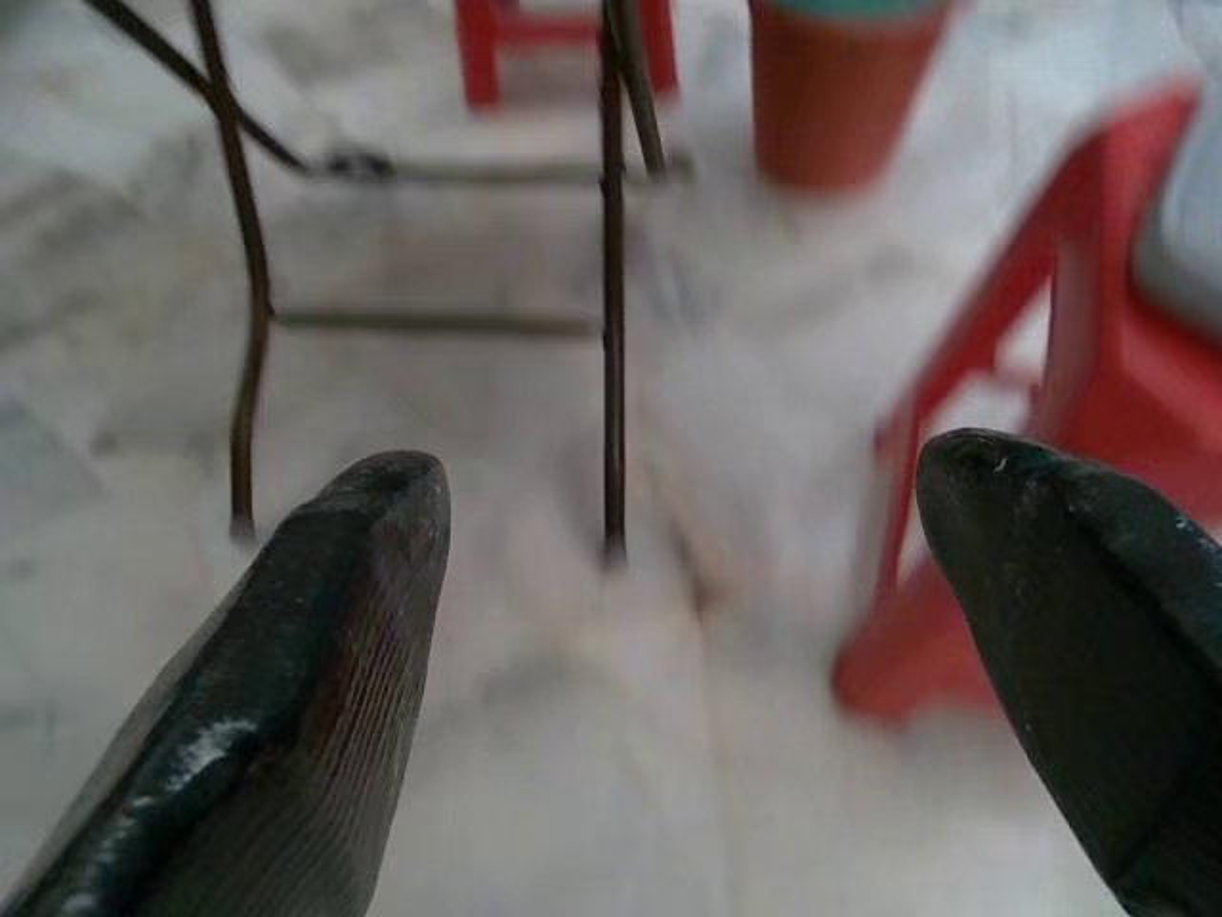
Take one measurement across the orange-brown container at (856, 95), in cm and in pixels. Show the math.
True size ≈ 18.2 cm
Edge pixels: (754, 95), (914, 96)
Size in the image = sqrt((914 - 754)^2 + (96 - 95)^2) = 160 px
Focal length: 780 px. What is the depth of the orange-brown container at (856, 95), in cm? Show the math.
Depth = focal length * true size / size in the image = 780 * 18.2 / 160 = 88.7 cm
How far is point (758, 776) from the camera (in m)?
0.718
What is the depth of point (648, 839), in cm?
68.6
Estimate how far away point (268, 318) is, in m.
0.831
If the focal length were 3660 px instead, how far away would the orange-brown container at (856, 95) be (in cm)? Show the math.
Depth = focal length * true size / size in the image = 3660 * 18.2 / 160 = 416.3 cm
